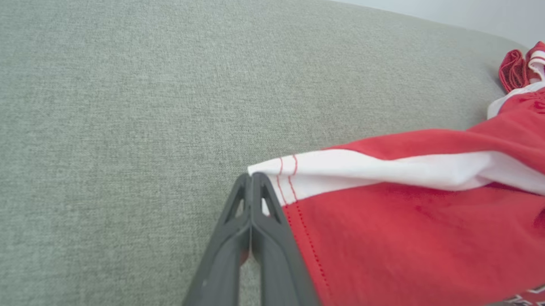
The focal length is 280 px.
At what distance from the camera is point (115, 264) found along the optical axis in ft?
0.335

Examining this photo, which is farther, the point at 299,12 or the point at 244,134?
the point at 299,12

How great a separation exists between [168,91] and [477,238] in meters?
0.161

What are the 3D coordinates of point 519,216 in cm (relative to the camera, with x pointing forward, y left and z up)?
(11.5, -9.7, -2.5)

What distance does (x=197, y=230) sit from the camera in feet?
0.390

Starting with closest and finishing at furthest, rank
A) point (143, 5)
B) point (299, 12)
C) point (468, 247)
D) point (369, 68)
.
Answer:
point (468, 247)
point (143, 5)
point (369, 68)
point (299, 12)

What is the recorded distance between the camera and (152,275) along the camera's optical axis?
0.342ft

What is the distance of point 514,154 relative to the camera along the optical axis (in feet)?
0.404

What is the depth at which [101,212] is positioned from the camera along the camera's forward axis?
11.0cm

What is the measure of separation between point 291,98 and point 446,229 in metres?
0.112

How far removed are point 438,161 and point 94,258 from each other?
14.3 centimetres

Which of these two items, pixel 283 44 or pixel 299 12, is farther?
pixel 299 12

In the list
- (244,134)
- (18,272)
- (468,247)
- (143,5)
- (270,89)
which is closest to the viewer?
(18,272)

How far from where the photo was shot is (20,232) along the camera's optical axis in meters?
0.096

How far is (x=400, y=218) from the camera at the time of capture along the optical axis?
0.114 metres

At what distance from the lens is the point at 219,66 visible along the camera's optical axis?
0.601 feet

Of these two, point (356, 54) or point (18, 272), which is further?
point (356, 54)

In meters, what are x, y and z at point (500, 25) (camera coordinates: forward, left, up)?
(0.699, -0.550, 0.308)

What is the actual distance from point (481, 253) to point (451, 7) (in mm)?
680

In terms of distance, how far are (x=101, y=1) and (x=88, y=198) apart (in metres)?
0.166

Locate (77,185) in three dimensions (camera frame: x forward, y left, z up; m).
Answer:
(0.112, 0.084, -0.014)

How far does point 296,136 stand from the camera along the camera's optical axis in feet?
0.545

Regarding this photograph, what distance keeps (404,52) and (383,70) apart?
0.197 feet
